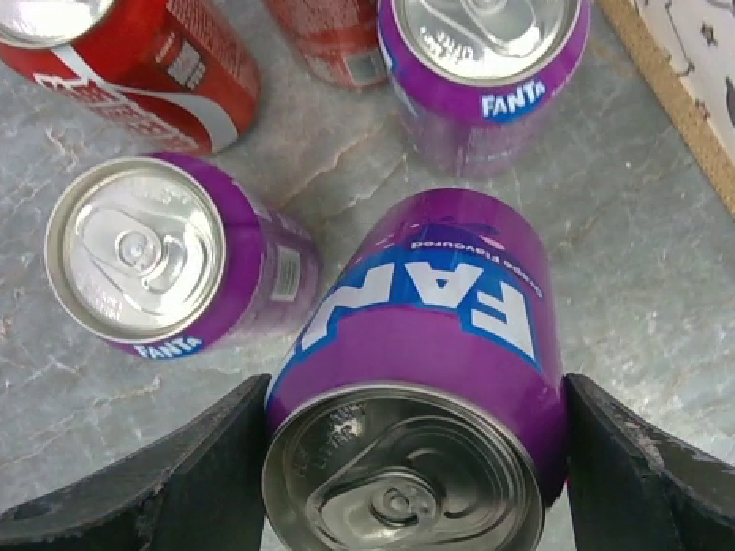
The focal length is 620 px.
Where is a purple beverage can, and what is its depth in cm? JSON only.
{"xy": [168, 259], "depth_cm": 17.8}
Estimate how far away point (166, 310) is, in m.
0.179
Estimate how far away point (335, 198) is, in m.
0.290
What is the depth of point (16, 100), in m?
0.295
